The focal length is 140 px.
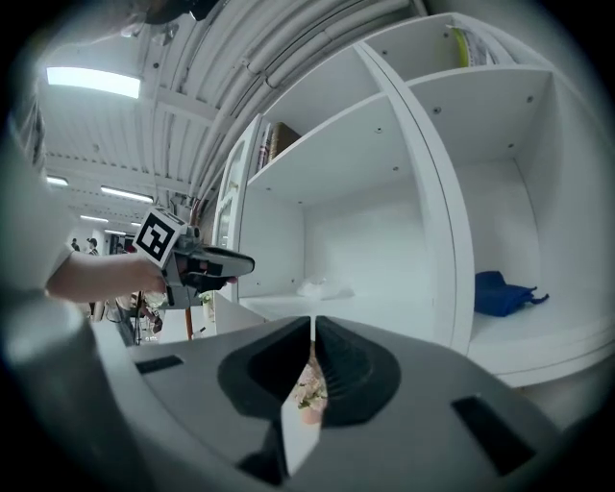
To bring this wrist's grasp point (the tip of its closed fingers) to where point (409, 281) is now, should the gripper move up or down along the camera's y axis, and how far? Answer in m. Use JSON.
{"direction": "down", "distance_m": 0.030}

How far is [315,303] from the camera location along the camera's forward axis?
0.31 m

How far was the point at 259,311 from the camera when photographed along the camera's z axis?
259 mm

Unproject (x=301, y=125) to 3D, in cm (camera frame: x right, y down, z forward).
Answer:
(-3.7, -46.1, 46.2)

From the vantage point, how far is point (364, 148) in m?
0.24

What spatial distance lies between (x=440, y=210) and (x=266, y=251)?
0.40 meters

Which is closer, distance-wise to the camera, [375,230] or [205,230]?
[375,230]

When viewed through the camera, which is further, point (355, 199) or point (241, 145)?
point (241, 145)

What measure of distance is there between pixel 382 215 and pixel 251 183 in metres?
0.36

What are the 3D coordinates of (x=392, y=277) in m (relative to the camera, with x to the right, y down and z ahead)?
(0.201, 0.078, 0.325)

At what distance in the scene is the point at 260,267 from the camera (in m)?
0.39

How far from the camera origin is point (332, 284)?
43.7cm

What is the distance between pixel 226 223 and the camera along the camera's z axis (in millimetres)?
443

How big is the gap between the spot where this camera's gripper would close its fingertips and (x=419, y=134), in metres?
0.21

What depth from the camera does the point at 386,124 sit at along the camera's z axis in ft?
0.59

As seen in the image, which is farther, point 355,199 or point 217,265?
point 355,199

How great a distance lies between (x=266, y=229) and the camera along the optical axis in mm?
420

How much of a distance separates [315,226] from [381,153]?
31.0 cm

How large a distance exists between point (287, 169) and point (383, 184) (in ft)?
0.85

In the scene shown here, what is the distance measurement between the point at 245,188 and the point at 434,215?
427mm

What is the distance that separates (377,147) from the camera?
0.23 m

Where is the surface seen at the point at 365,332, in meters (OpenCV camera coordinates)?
(0.032, 0.051, 0.075)

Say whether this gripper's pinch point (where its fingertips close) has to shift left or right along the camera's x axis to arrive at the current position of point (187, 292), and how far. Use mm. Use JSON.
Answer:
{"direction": "left", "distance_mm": 199}

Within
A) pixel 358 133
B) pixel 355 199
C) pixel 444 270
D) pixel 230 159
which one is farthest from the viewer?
pixel 230 159

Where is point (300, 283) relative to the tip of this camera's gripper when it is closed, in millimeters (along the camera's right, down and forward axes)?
(-30, 81, 390)

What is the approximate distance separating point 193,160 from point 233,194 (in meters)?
2.45

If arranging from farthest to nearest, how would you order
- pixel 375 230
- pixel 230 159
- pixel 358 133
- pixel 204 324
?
pixel 204 324, pixel 230 159, pixel 375 230, pixel 358 133
